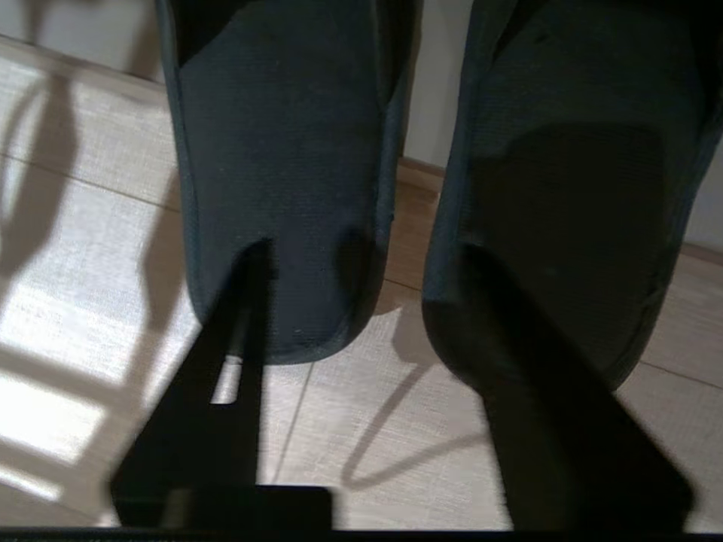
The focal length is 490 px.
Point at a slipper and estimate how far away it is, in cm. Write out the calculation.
Position in the image: (285, 72)
Edge pixels: (181, 181), (394, 181)
Size in pixels = 394 - 181 = 213 px
Physical size ≈ 8.0 cm
Depth = focal length × physical size / size in pixels = 490 × 8.0 / 213 = 18.4 cm
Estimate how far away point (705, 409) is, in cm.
25.1
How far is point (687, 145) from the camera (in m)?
0.154
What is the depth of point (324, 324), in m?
0.175
